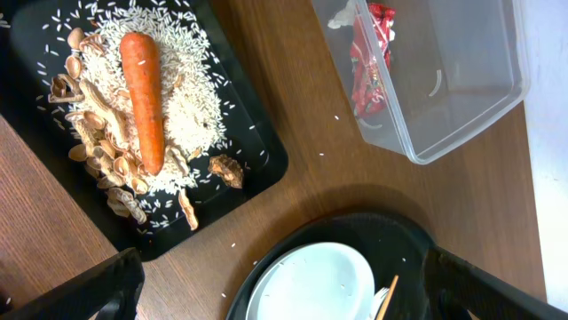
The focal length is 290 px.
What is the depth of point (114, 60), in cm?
26.4
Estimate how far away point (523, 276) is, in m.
0.572
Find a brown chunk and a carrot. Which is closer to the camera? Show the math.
Brown chunk: pixel (225, 168), depth ≈ 30.7 cm
Carrot: pixel (138, 48), depth ≈ 24.9 cm
Depths: 24.9 < 30.7
Closer to the camera: carrot
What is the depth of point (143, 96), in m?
0.262
